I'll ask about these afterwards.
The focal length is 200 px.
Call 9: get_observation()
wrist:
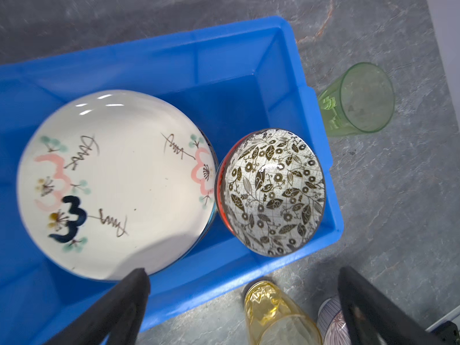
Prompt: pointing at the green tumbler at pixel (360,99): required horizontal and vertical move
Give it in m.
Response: right 0.153m; up 0.052m

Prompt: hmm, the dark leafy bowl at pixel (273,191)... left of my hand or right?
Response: right

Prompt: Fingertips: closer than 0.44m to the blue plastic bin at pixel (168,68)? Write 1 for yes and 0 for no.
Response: 1

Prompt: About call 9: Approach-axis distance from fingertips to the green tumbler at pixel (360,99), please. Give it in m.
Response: 0.190m

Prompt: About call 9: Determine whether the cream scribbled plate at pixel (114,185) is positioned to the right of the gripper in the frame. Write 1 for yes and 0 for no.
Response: 0

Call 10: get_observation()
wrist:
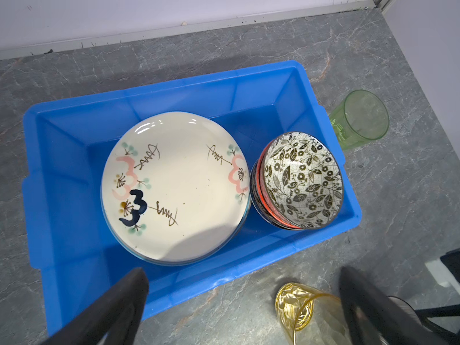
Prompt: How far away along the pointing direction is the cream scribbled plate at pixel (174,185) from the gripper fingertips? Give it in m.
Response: 0.187m

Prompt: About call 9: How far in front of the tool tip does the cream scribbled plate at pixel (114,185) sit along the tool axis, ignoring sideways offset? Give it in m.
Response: 0.139m

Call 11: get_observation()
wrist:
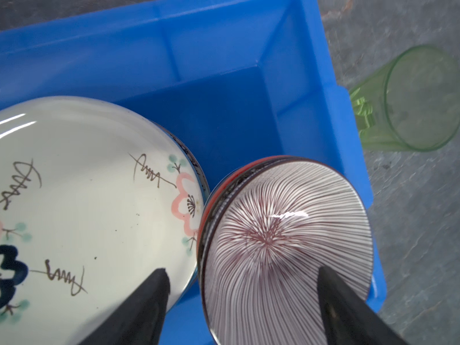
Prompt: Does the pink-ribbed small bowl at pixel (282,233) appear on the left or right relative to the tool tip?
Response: right

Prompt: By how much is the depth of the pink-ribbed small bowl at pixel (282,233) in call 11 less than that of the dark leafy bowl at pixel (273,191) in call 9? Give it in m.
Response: 0.082m

